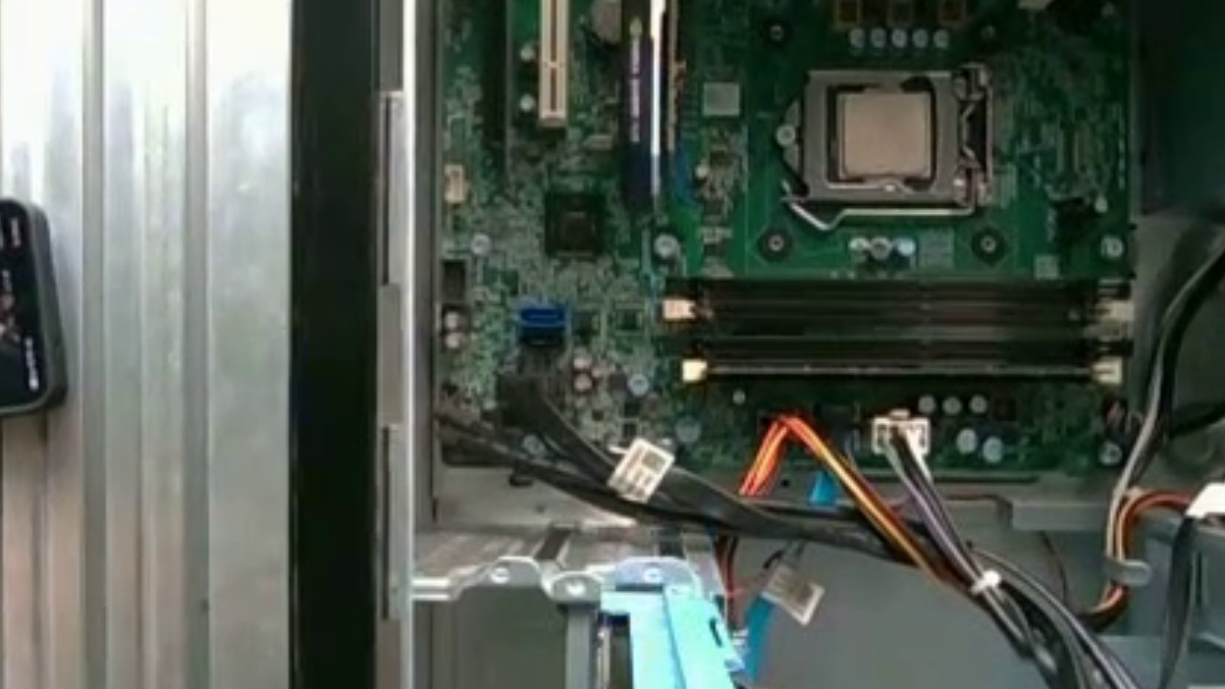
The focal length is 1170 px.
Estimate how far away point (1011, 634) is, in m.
0.35
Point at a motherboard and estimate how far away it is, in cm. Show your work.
Position in the image: (787, 113)
Edge pixels: (438, 108), (1128, 113)
Size in the image = sqrt((1128 - 438)**2 + (113 - 108)**2) = 690 px
Real size ~ 24.5 cm
Depth = focal length * real size / size in the image = 1170 * 24.5 / 690 = 41.5 cm
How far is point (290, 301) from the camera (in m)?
0.26
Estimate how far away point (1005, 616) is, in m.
0.35
